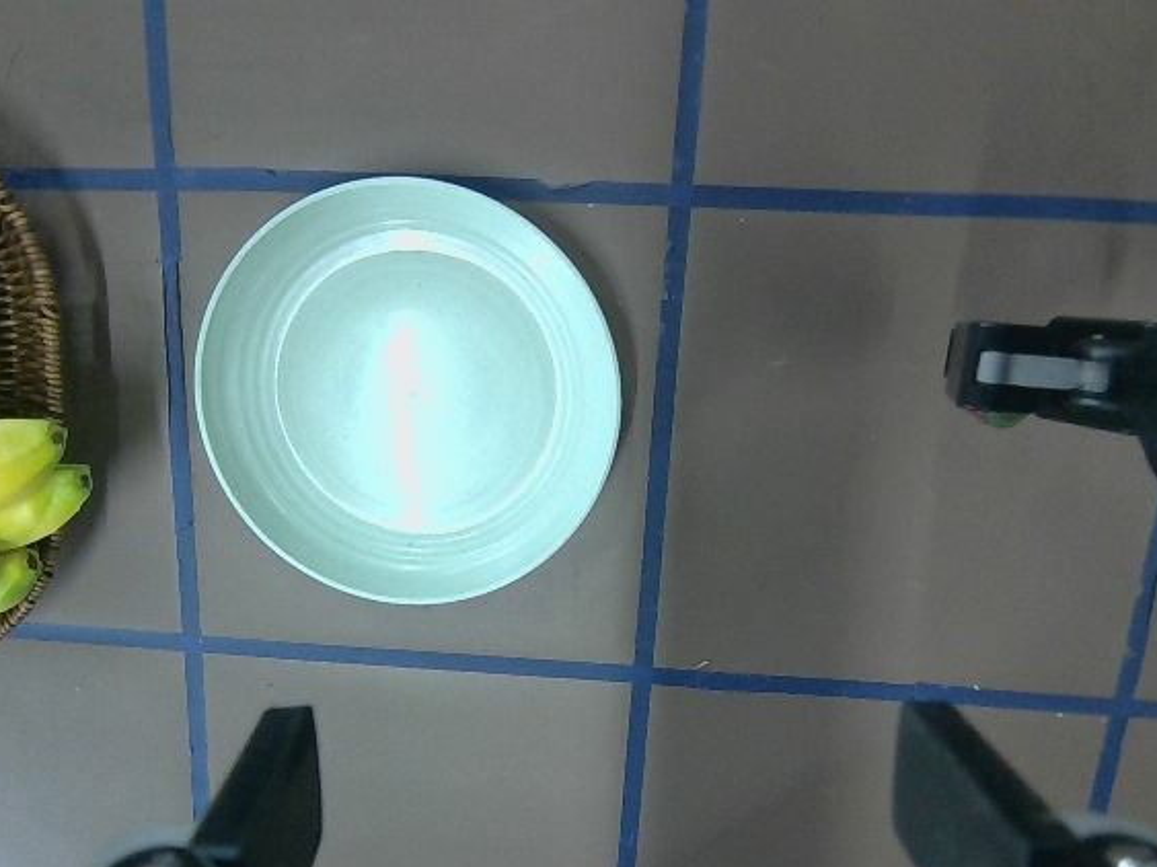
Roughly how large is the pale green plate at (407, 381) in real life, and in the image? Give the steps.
Physical size ≈ 19.7 cm
Edge pixels: (253, 237), (561, 545)
Size in pixels = √((561 − 253)² + (545 − 237)²) = 436 px
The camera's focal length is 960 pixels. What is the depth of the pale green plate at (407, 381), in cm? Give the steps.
Depth = focal length × physical size / size in pixels = 960 × 19.7 / 436 = 43.4 cm
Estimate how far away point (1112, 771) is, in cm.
48.7
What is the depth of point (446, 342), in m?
0.449
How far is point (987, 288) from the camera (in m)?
0.430
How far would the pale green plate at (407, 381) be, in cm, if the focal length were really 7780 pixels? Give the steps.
Depth = focal length × physical size / size in pixels = 7780 × 19.7 / 436 = 351.5 cm
